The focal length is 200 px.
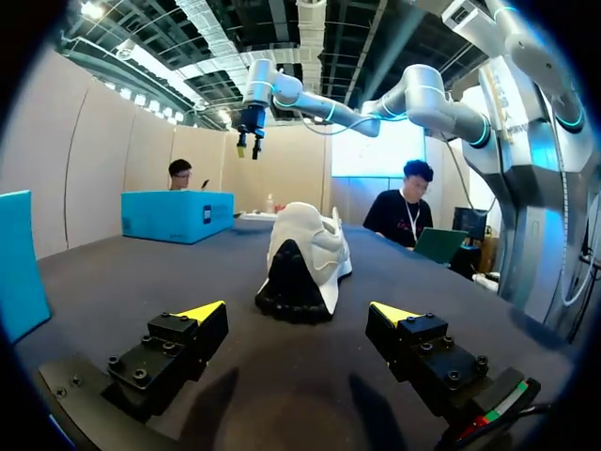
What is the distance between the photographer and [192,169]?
228.2cm

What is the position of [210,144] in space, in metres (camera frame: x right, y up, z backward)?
(-1.232, 1.197, -2.402)

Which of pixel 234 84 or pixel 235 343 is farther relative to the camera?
pixel 234 84

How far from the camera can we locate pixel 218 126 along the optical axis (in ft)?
17.290

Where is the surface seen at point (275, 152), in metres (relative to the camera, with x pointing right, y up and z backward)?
(-0.304, 1.006, -2.447)

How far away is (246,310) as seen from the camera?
210 mm

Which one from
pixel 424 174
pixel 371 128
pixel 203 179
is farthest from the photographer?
pixel 203 179

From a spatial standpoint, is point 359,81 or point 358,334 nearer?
point 358,334

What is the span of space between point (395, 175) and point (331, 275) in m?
1.803

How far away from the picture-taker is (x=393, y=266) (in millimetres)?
400

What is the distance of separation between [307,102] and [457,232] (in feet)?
3.077

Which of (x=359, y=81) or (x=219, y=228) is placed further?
(x=359, y=81)

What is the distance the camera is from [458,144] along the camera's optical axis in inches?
96.09

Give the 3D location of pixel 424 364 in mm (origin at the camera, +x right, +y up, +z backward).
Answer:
(44, -47, -47)

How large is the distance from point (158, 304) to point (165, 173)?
8.306 ft

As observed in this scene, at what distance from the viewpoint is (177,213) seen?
17.71 inches

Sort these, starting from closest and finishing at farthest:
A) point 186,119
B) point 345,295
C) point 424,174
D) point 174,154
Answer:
point 345,295
point 424,174
point 174,154
point 186,119

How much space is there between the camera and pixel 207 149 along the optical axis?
7.797 feet

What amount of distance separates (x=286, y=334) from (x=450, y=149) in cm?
64.8

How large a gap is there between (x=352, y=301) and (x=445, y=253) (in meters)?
0.973

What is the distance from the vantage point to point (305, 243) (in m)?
0.194

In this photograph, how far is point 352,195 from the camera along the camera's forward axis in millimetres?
2259

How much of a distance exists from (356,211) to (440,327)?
2.293 m
